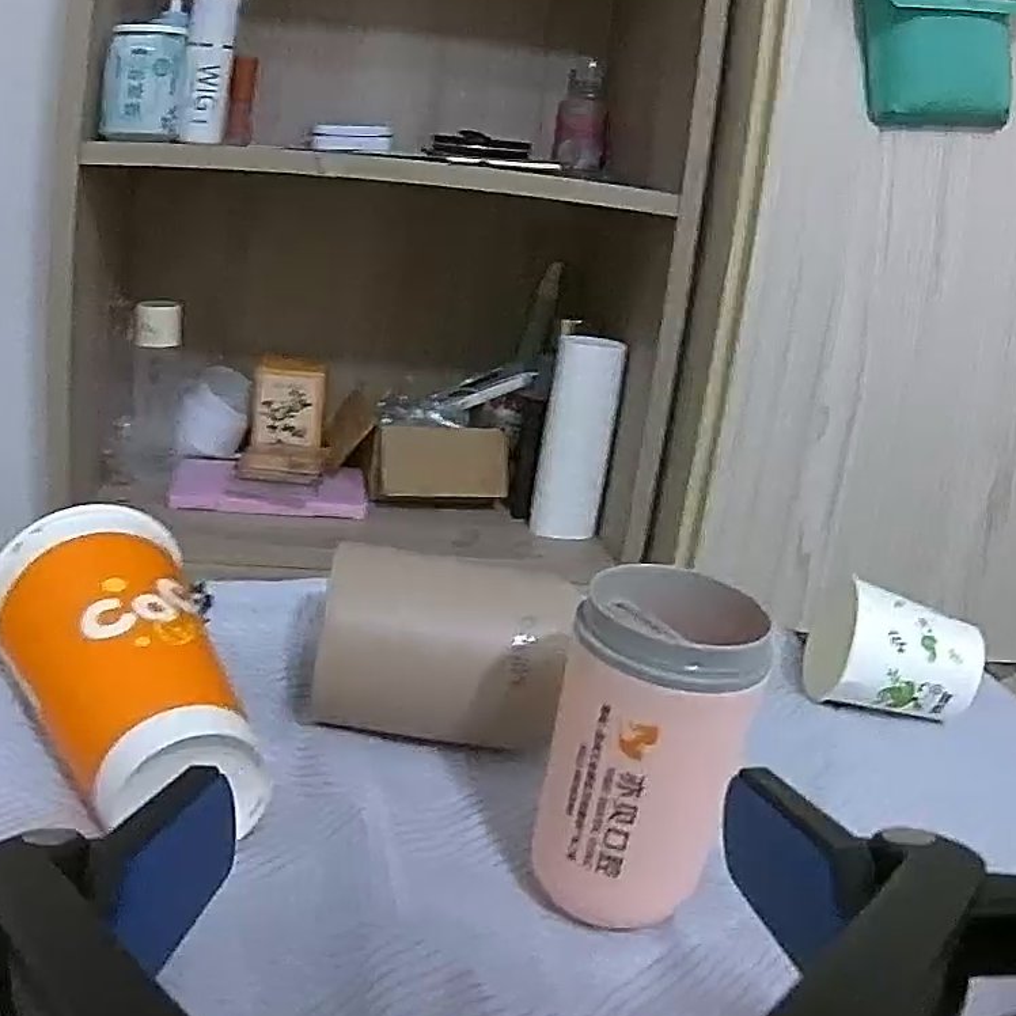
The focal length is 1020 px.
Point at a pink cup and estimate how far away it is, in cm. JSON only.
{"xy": [671, 656], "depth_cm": 27.5}
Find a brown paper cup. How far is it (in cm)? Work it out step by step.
Location: (444, 649)
Endpoints: (429, 739), (458, 561)
Apparent span = sqrt((458 - 429)^2 + (739 - 561)^2) = 180 px
Actual span ≈ 7.1 cm
Distance = focal length * actual span / apparent span = 1020 * 7.1 / 180 = 40.2 cm
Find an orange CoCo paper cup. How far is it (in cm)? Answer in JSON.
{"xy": [98, 632], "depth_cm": 33.2}
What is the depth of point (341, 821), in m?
0.354
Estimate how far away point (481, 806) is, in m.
0.374
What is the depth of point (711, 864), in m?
0.352
